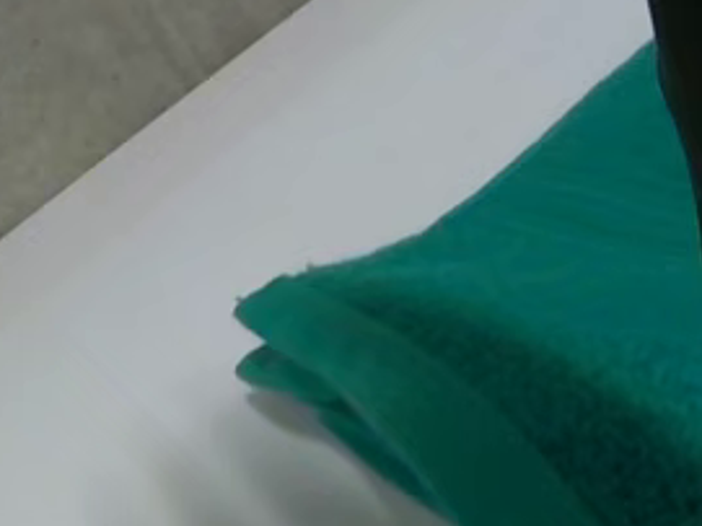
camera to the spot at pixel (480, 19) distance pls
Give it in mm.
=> Roughly 495 millimetres
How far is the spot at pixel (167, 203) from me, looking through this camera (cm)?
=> Roughly 53.0 centimetres
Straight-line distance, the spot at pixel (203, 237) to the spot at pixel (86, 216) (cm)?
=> Roughly 15.0 centimetres
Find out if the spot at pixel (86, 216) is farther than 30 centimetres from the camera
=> Yep
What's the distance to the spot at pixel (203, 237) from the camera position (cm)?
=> Roughly 46.6 centimetres
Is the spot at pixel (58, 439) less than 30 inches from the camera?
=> Yep
